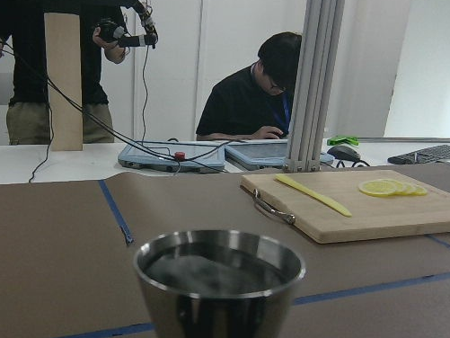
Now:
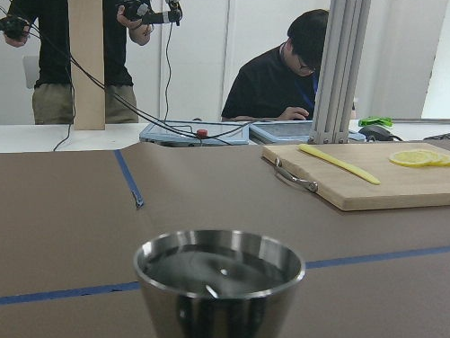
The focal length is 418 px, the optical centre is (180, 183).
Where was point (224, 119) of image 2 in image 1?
[199, 136]
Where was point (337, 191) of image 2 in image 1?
[313, 225]
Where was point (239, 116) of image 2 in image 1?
[213, 133]
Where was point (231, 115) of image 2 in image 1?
[205, 132]
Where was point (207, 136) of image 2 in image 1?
[185, 158]
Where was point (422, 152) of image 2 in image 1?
[388, 181]
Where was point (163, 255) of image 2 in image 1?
moved
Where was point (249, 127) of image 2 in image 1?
[224, 148]
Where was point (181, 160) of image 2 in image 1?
[165, 191]
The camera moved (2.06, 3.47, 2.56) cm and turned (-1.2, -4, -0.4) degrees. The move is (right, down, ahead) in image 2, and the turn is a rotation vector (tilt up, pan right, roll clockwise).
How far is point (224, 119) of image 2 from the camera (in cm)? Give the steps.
Same point in image 1: (199, 136)
Lens distortion: small
Corrected for the turn = (199, 136) rotated by (1.2, 4, 0.4) degrees = (229, 127)
Shift in y = 127 - 119 = 8 px, too small to triangulate
Depth ≈ 188.1 cm
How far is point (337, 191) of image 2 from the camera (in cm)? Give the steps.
Same point in image 1: (313, 225)
Lens distortion: small
Corrected for the turn = (313, 225) rotated by (1.2, 4, 0.4) degrees = (345, 218)
Shift in y = 218 - 191 = 27 px
Pixels from centre = 218 - 183 = 35 px
Depth = (focal length × move down - pixels from centre × move ahead) / shift = (418 × 3.47 - 35 × 2.56) / 27 = (1450.46 - 89.6) / 27 = 1360.86 / 27 = 50.4 cm
